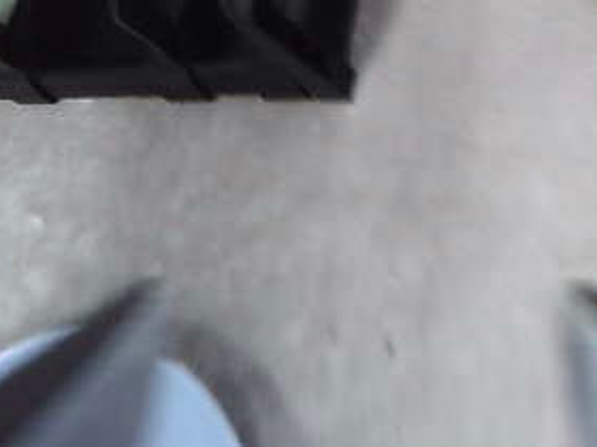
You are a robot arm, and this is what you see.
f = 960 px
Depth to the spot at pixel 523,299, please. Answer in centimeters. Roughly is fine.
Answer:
Approximately 34 cm
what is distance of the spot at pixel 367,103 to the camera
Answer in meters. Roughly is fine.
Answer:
Approximately 0.39 m
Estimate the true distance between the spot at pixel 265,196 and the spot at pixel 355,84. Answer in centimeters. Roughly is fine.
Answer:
Approximately 6 cm
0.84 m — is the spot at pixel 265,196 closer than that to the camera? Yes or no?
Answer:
Yes
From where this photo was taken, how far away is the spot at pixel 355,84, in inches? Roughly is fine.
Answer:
Approximately 15 in
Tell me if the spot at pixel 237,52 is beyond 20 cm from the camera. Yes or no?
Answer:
Yes
